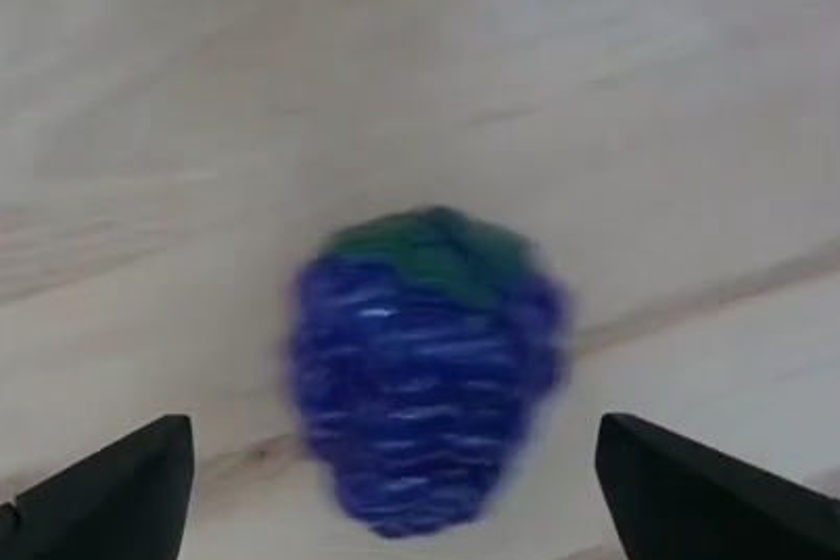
The depth of the purple grape-like toy fruit at pixel (429, 304) is 10.0 cm.
The purple grape-like toy fruit at pixel (429, 304) is roughly 4.4 cm across.
